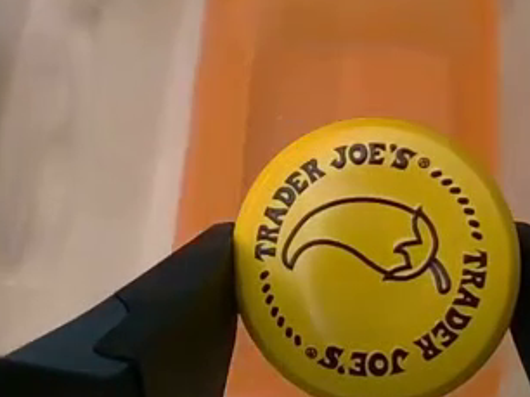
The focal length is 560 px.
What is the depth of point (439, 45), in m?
0.306
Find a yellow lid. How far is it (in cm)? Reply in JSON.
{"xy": [376, 240], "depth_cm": 9.0}
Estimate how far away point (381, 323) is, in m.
0.087
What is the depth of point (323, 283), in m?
0.090
